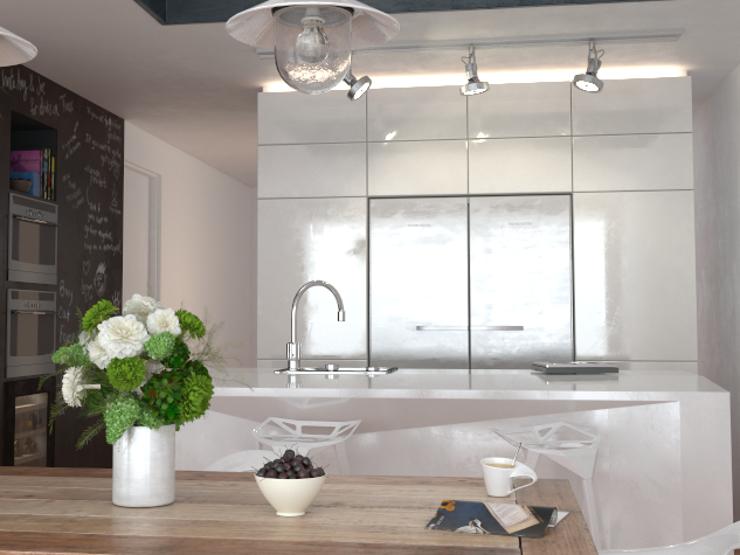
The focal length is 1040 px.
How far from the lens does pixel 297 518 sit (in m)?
2.04

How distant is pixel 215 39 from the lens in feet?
16.5

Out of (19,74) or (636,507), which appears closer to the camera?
(636,507)

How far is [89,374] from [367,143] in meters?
3.86

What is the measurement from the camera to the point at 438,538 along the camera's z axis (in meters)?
1.86

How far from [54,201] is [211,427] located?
249 centimetres

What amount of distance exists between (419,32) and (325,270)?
1520 mm

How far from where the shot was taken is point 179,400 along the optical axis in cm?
213

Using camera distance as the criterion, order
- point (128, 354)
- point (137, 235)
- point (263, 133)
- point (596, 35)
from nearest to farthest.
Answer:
1. point (128, 354)
2. point (596, 35)
3. point (263, 133)
4. point (137, 235)

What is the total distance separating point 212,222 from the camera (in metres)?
9.21

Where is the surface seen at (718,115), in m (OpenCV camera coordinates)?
(2.06, -0.96, 6.20)

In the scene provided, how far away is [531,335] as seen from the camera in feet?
18.7

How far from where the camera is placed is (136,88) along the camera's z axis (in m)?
6.08

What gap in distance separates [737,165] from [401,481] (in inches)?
154

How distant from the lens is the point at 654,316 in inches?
221

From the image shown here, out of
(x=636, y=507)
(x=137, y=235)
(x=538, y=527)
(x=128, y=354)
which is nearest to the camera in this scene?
(x=538, y=527)

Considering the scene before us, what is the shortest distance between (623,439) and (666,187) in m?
2.26

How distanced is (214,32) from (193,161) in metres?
3.81

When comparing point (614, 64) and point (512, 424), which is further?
point (614, 64)

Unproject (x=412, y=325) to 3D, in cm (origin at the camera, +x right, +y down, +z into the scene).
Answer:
(23, 27, 578)

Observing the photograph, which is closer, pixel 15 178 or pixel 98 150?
pixel 15 178

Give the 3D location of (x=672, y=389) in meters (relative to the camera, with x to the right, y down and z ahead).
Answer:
(1.08, 0.40, 3.78)

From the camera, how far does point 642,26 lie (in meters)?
4.91
